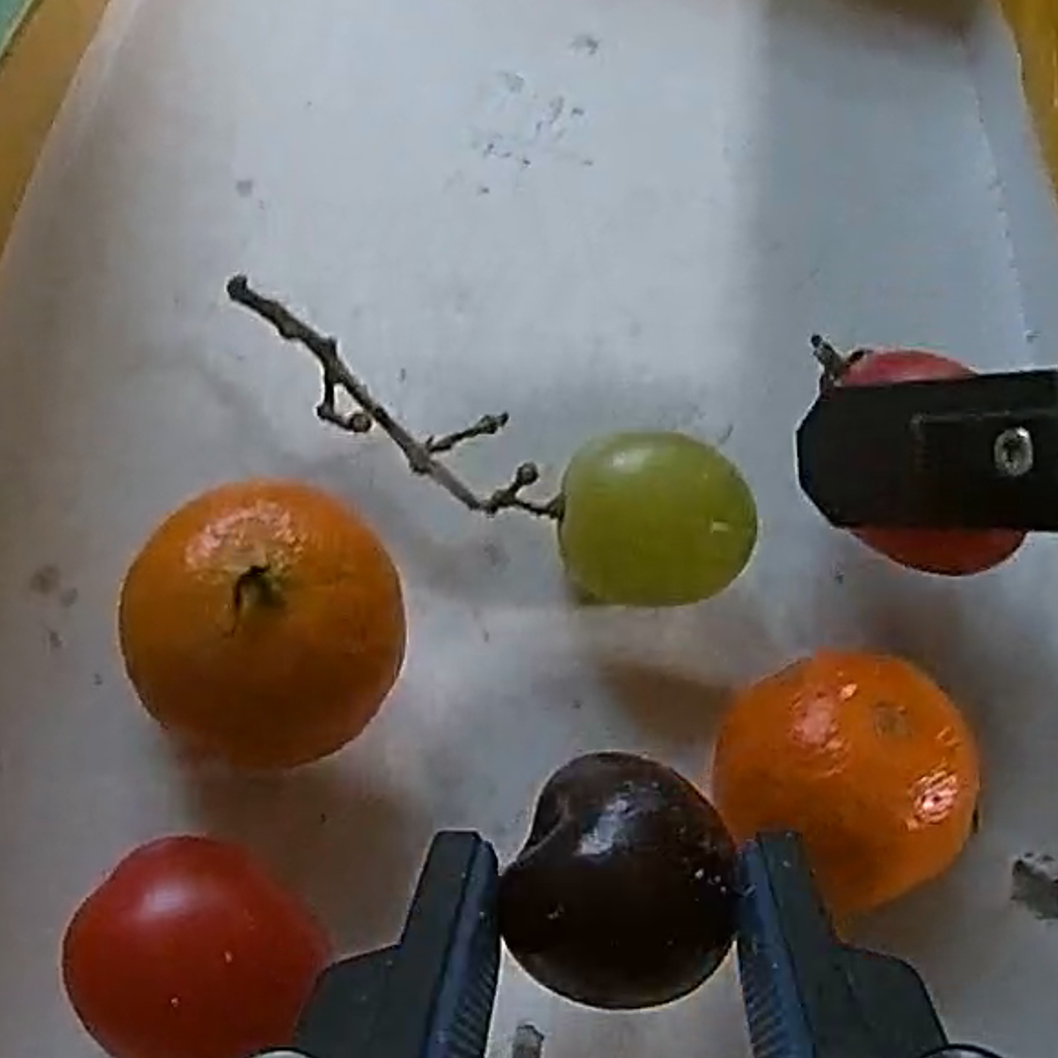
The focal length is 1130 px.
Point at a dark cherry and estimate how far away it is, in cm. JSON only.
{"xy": [622, 883], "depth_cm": 11.7}
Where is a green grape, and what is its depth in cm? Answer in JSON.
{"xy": [659, 513], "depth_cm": 15.2}
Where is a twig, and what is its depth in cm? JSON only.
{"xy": [382, 402], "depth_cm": 16.7}
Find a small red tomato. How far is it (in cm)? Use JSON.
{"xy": [196, 949], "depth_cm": 11.0}
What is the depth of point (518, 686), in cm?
15.8
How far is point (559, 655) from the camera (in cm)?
16.2
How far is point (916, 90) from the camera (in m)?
0.229
